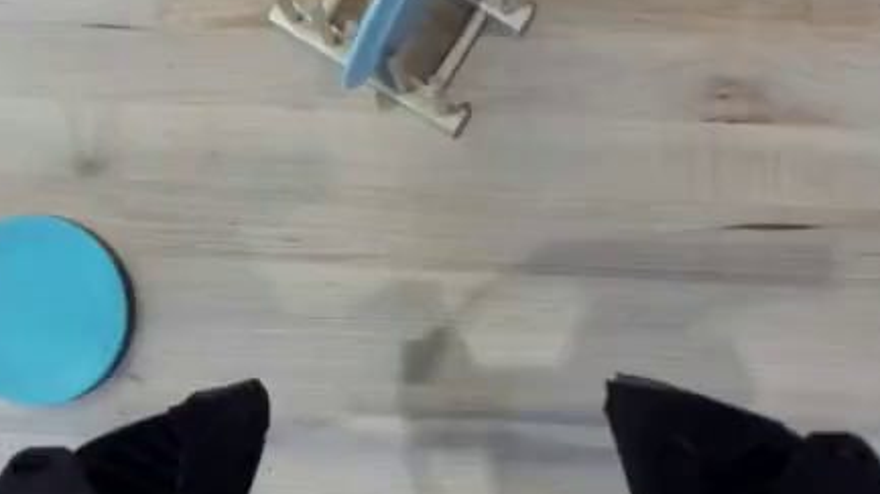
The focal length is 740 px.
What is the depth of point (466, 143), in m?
0.435
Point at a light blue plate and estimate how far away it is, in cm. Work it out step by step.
Location: (37, 295)
Edges: (37, 216), (37, 403)
Span in pixels = 403 - 216 = 187 px
Physical span ≈ 11.4 cm
Depth = focal length * physical span / span in pixels = 740 * 11.4 / 187 = 45.1 cm
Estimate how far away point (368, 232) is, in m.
0.442
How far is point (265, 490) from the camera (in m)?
0.454
